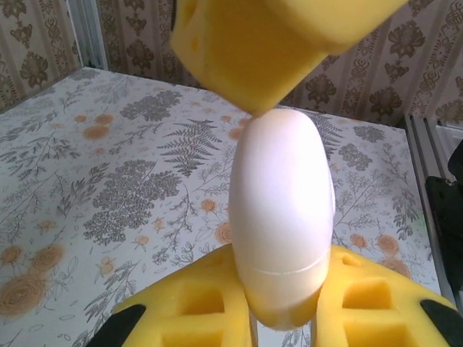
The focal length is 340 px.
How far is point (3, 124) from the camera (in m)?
0.542
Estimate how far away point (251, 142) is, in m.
0.069
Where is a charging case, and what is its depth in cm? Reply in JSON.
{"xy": [281, 210], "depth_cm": 5.9}
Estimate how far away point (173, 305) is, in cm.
6.2
